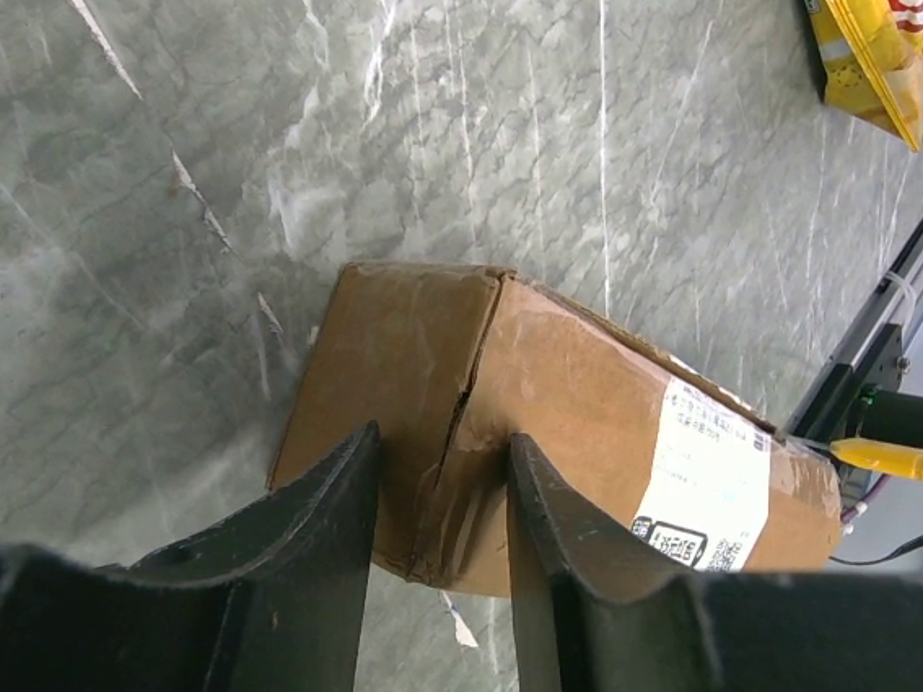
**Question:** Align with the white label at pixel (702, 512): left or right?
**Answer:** right

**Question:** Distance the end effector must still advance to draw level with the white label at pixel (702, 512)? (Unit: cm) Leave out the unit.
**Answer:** 1.2

